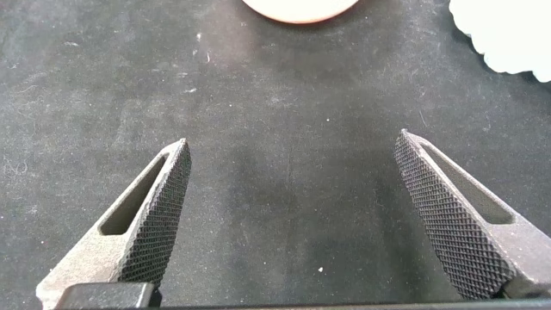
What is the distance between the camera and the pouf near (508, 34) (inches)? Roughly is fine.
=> 8 inches
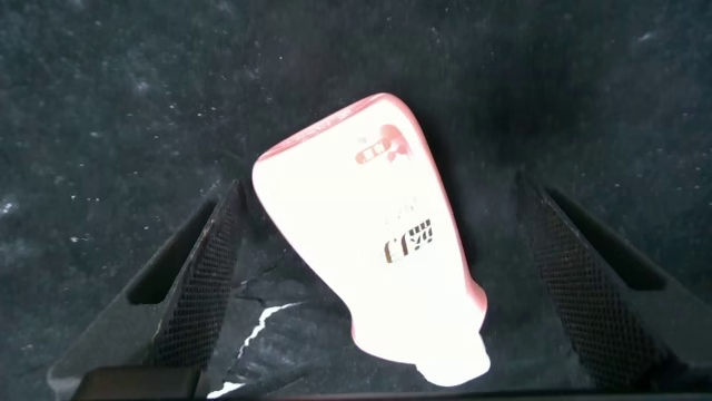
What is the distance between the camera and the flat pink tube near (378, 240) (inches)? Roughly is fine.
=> 4 inches
